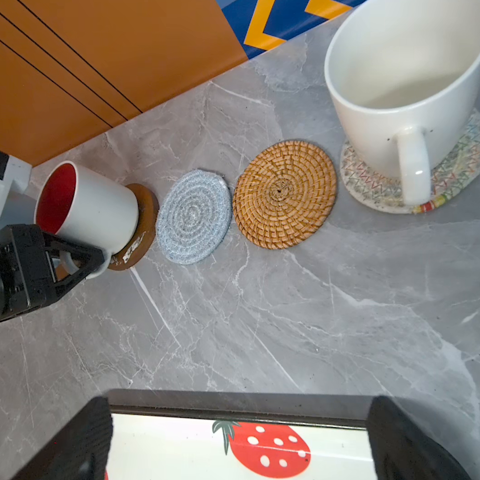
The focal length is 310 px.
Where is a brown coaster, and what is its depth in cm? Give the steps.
Pixel: (146, 219)
Edges: (128, 268), (146, 186)
Span in pixels = √((146 - 128)² + (268 - 186)²) = 84 px
Real span ≈ 9.9 cm
Depth = focal length × real span / span in pixels = 310 × 9.9 / 84 = 36.5 cm
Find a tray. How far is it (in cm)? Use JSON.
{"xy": [177, 465], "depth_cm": 26.7}
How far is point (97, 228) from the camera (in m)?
0.33
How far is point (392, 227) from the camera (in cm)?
24.4
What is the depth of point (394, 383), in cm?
21.2
